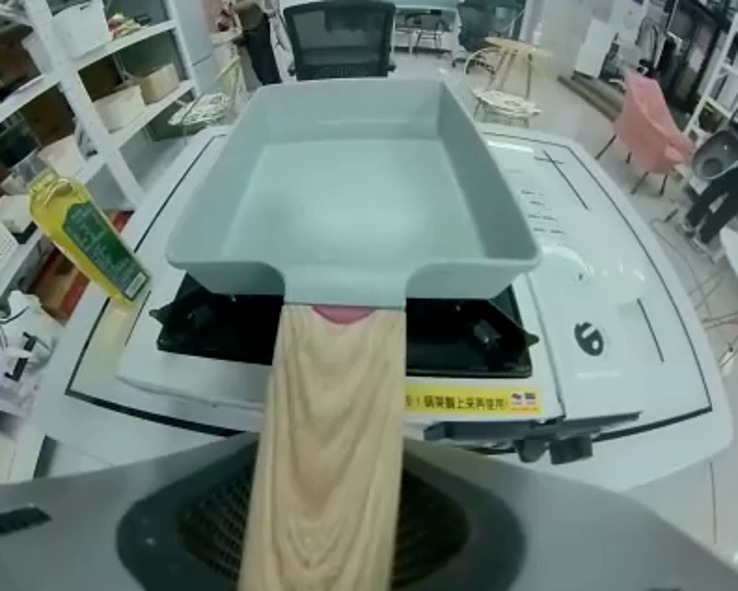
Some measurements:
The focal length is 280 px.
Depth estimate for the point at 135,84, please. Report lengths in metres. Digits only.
1.030
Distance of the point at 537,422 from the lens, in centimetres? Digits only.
13.3
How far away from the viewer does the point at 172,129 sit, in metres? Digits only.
1.699
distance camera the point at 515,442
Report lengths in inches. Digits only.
5.4
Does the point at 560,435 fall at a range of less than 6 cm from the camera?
no
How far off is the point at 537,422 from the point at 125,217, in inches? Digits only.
71.9
